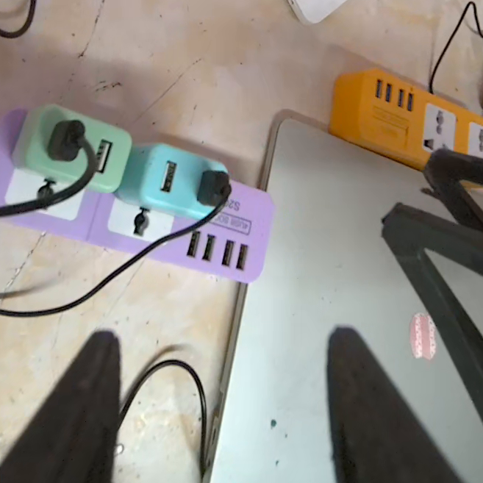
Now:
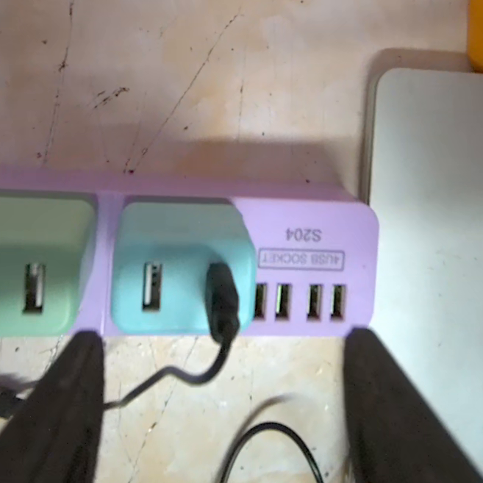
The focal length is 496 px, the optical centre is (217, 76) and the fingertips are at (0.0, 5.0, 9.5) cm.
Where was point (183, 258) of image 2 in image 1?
[189, 164]
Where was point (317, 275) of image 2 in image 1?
[232, 234]
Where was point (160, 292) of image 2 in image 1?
[171, 183]
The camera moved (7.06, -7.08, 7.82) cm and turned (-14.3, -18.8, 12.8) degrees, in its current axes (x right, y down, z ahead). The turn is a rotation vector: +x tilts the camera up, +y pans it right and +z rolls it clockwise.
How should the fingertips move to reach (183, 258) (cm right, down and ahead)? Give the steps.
In image 1: (189, 164)
Lens distortion: small
With the camera's turn undone = (189, 164) rotated by (14.3, 18.8, -12.8) degrees = (361, 26)
Disparity in y = 26 − 258 = -232 px
Pixels from centre = 26 − 76 = -50 px
Depth = (focal length × move down − pixels from centre × move ahead) ÷ disparity = (496 × (-7.08) − (-50) × 7.82) ÷ (-232) = (-3511.68 − (-391)) ÷ (-232) = -3120.68 ÷ (-232) = 13.5 cm
Right of the camera ≈ -0.9 cm
Down from the camera ≈ 4.6 cm
Offset = (right, down, depth) − fingertips = (-0.9, 4.6, 13.5) − (0.0, 5.0, 9.5) = (-0.9, -0.4, 4.0) cm
Between the fingers? no
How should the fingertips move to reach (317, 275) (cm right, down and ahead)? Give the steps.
In image 1: (232, 234)
Lens distortion: small
With the camera's turn undone = (232, 234) rotated by (14.3, 18.8, -12.8) degrees = (420, 86)
Disparity in y = 86 − 275 = -189 px
Pixels from centre = 86 − 76 = 10 px
Depth = (focal length × move down − pixels from centre × move ahead) ÷ disparity = (496 × (-7.08) − 10 × 7.82) ÷ (-189) = (-3511.68 − 78.2) ÷ (-189) = -3589.88 ÷ (-189) = 19.0 cm
Right of the camera ≈ 3.9 cm
Down from the camera ≈ 7.1 cm
Offset = (right, down, depth) − fingertips = (3.9, 7.1, 19.0) − (0.0, 5.0, 9.5) = (3.9, 2.1, 9.5) cm
Between the fingers? no
